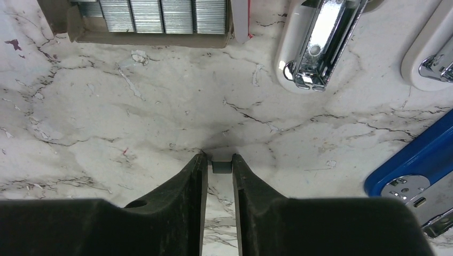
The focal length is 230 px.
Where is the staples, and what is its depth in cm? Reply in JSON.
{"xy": [155, 13], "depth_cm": 9.7}
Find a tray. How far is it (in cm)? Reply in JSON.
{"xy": [133, 36], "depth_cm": 10.2}
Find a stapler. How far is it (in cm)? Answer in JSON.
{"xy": [422, 154], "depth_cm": 13.2}
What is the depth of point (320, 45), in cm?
9.2
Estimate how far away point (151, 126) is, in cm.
13.9
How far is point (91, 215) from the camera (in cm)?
3.3
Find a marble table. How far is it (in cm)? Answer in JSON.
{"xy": [133, 106], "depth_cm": 13.1}
